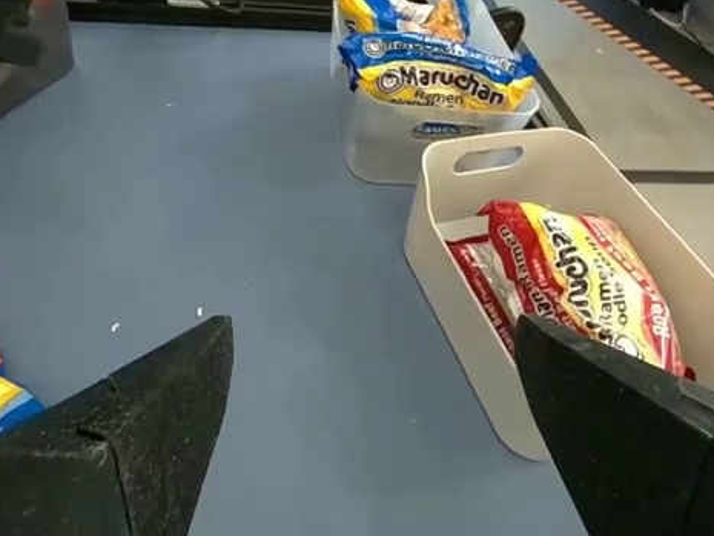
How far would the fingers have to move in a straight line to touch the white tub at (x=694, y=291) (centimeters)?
26.7 cm.
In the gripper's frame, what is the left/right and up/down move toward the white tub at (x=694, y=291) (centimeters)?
Right 19.5 cm, then down 6.5 cm.
